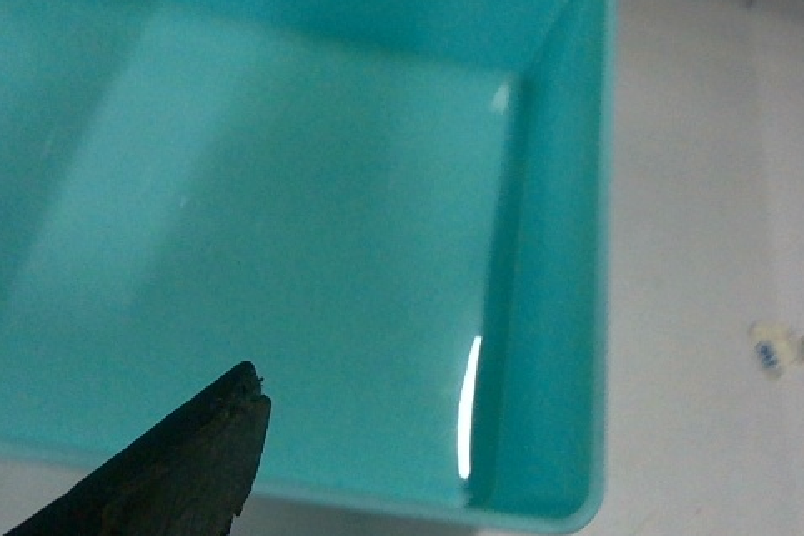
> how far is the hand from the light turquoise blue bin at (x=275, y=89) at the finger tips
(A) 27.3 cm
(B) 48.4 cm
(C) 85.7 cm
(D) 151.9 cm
A
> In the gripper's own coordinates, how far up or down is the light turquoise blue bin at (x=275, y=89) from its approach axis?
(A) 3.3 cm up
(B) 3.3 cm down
B
